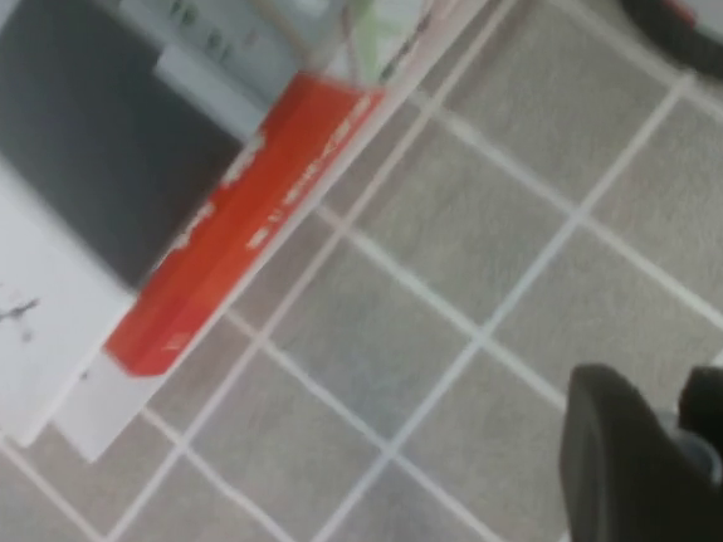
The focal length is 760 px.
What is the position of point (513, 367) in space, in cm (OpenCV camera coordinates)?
(3.9, 2.5, 19.6)

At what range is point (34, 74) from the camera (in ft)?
0.686

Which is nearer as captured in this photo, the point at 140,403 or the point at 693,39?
the point at 693,39

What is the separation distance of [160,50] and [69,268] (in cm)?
6.3

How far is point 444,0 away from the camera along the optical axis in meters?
0.193

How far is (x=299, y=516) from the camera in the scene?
0.210 meters

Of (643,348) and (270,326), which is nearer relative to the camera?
(643,348)

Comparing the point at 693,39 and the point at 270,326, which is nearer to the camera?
the point at 693,39

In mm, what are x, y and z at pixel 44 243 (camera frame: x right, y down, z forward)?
(-86, -7, 207)

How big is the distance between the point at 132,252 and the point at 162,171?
0.023 metres

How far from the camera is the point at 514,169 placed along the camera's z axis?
19.7 centimetres

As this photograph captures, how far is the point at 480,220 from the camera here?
0.199 meters

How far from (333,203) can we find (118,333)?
68 mm

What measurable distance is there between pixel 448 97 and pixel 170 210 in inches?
3.10

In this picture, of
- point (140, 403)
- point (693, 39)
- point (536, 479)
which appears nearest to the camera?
point (693, 39)

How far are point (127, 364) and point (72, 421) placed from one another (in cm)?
3.8

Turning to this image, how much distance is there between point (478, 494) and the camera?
198mm

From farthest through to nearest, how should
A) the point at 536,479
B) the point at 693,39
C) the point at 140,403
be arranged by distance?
the point at 140,403
the point at 536,479
the point at 693,39

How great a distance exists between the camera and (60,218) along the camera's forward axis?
0.206 meters

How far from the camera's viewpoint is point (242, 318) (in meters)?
0.216

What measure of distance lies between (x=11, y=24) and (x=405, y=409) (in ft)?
0.495

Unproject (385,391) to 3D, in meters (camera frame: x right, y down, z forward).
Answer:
(0.006, 0.033, 0.205)

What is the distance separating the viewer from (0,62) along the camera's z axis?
0.212 m
